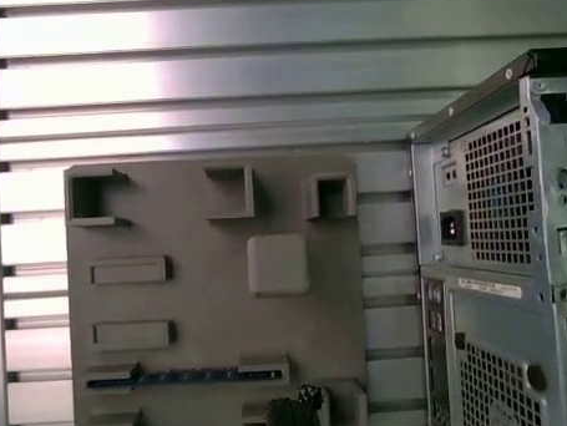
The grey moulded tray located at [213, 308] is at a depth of 36.1 cm.
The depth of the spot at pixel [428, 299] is 36.3 cm.
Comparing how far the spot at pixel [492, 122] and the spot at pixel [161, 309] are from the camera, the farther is the spot at pixel [161, 309].
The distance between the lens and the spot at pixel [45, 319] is 36.1 cm.
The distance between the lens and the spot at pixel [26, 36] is 37.3 cm.
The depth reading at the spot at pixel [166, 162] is 36.7 cm.
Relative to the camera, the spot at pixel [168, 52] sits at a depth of 37.9 cm.
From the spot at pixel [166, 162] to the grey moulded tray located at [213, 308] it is 11.4 cm.
